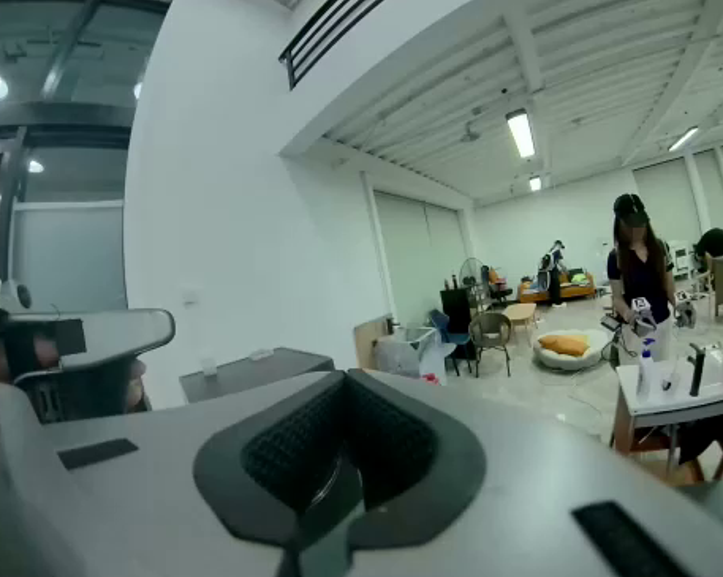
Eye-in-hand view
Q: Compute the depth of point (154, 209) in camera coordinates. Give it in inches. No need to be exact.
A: Around 44 inches.
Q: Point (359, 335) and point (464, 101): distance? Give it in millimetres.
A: roughly 2443 millimetres
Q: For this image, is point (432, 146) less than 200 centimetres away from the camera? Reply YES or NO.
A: NO
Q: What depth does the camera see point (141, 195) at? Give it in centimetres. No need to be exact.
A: 104 centimetres from the camera.
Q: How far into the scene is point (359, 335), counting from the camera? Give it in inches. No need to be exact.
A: Close to 91 inches.
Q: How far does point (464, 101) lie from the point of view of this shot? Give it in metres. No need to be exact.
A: The camera is 1.72 metres from point (464, 101).
